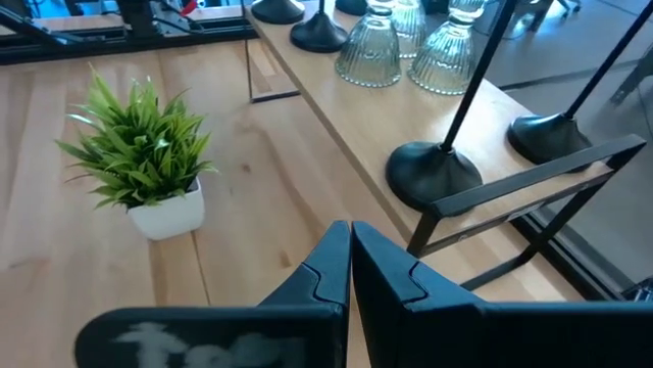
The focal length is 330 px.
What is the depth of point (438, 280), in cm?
6.7
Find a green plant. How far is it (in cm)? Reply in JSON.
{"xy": [139, 152], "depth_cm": 26.5}
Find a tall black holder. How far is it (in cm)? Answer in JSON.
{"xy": [432, 173], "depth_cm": 21.9}
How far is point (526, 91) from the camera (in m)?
2.357
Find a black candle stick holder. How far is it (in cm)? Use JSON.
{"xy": [318, 36], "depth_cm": 36.2}
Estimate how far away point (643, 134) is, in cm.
207.6
